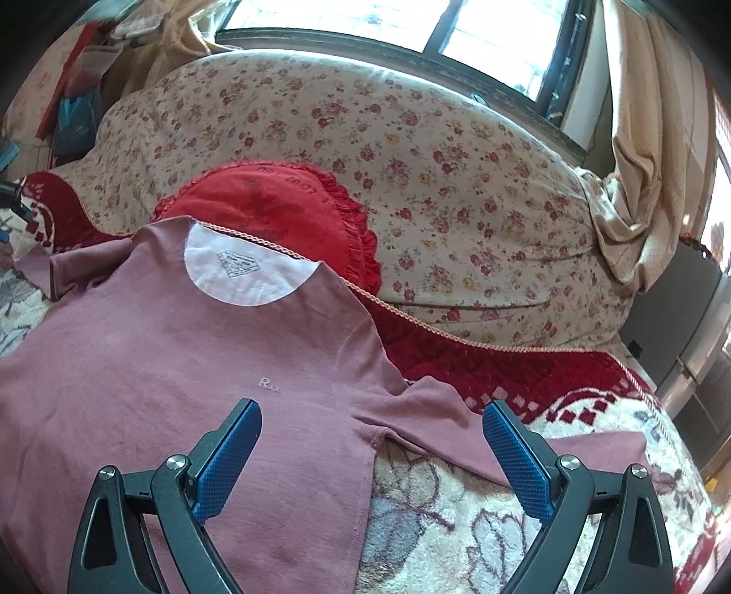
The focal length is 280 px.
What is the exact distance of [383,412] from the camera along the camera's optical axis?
26.9 centimetres

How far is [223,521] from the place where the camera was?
12.8 centimetres

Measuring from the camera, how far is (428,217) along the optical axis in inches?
19.87

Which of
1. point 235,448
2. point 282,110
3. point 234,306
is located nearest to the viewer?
point 235,448

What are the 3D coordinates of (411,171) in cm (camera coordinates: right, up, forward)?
(8.2, 28.6, 47.2)

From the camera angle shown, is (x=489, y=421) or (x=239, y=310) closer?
(x=489, y=421)

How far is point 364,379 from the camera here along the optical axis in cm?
31.4

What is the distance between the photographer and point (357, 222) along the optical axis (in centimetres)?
43.7

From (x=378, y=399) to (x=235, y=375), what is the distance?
14.2cm

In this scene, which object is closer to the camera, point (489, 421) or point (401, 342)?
point (489, 421)

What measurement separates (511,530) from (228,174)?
579 mm

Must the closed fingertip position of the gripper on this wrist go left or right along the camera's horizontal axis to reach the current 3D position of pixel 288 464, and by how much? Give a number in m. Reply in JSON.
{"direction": "left", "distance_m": 0.060}

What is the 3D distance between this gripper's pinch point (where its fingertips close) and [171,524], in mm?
101

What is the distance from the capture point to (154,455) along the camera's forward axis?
5.44 inches

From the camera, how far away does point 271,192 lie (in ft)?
1.163

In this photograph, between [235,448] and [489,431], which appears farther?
[489,431]

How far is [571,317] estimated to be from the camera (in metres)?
0.500

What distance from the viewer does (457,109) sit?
44.2 centimetres

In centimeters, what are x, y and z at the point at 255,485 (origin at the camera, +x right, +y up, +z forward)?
(-7.7, -11.1, 16.0)

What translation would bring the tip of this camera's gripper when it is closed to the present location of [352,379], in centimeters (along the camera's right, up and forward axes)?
(-1.8, -2.4, 17.6)

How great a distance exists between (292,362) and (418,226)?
35.3 centimetres

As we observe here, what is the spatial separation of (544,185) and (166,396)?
2.320 ft

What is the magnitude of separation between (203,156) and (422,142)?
45.1 cm

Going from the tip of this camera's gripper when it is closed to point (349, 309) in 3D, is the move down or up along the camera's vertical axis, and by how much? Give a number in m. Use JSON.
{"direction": "up", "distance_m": 0.053}

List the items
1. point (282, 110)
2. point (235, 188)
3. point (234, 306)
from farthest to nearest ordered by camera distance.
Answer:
point (282, 110), point (235, 188), point (234, 306)

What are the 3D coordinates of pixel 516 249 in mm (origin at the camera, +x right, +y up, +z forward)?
(311, 156, 520)

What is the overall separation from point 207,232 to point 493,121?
592 millimetres
